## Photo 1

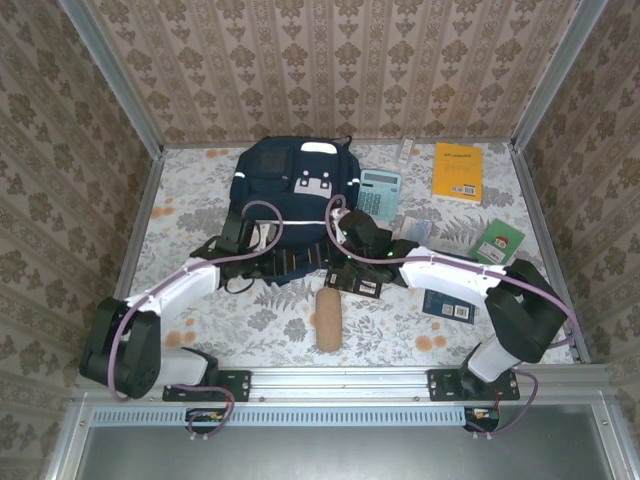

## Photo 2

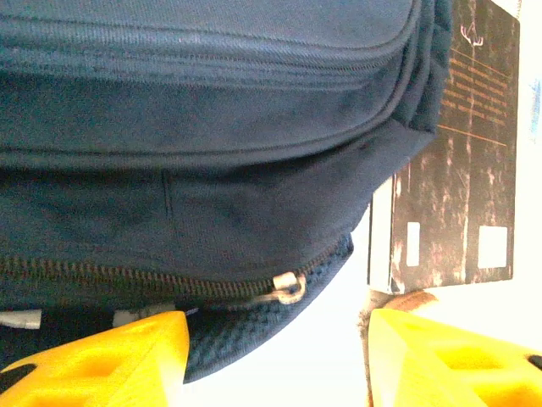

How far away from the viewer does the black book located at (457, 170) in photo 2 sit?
220 mm

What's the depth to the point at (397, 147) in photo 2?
143 mm

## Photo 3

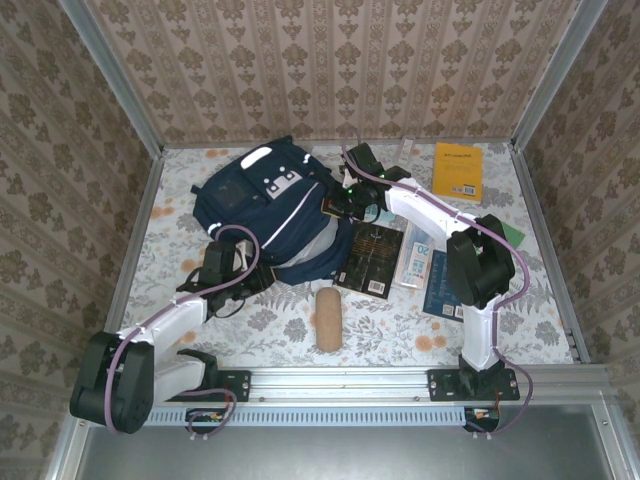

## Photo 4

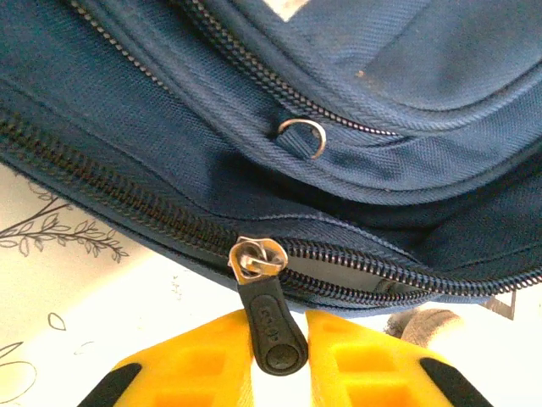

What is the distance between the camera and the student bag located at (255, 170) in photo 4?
113 mm

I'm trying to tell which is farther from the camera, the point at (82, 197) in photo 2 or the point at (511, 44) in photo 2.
the point at (511, 44) in photo 2

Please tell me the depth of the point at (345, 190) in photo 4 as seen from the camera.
113 mm

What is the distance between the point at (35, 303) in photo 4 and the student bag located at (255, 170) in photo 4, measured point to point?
77 mm

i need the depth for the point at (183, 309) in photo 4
121 mm

